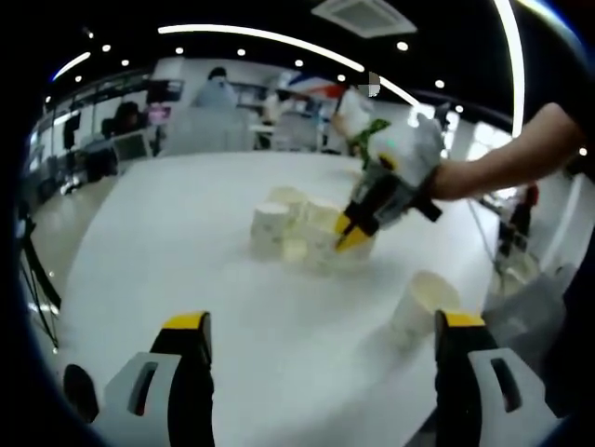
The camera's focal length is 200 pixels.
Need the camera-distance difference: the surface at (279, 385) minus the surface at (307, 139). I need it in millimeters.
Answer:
About -2392 mm
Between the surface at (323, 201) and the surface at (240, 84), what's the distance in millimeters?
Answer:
About 4910 mm
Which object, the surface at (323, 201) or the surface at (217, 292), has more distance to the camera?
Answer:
The surface at (323, 201)
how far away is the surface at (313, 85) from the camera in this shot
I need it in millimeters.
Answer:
About 4412 mm
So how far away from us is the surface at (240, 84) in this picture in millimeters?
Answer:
About 3465 mm
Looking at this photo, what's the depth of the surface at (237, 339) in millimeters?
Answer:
About 186 mm
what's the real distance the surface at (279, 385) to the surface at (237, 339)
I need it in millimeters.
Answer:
About 70 mm
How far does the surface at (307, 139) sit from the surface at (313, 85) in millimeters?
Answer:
About 3286 mm
